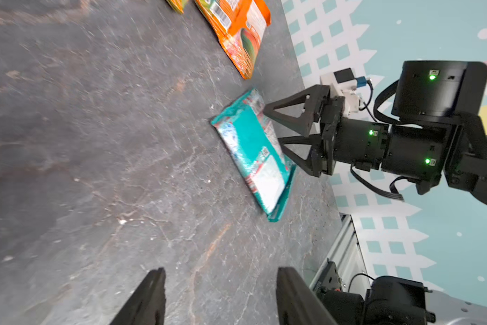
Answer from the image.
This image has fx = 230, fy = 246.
[INFO] left or right from the gripper to the teal bag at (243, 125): right
[INFO] the teal bag distance along gripper axis (mm): 251
